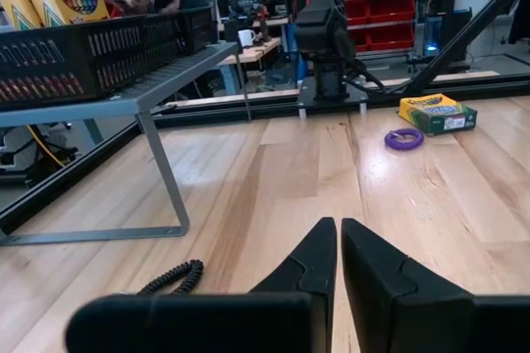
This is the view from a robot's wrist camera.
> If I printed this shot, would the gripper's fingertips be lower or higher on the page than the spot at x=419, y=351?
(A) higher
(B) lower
A
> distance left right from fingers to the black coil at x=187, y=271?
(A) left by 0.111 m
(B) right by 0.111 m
A
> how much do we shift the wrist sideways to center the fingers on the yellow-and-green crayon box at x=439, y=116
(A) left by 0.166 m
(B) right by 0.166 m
B
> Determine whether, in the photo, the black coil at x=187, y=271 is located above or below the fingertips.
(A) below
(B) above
A
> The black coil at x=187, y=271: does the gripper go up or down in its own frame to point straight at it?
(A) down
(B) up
A
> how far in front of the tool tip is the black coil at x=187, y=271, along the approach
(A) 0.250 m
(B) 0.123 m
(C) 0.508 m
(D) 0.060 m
B
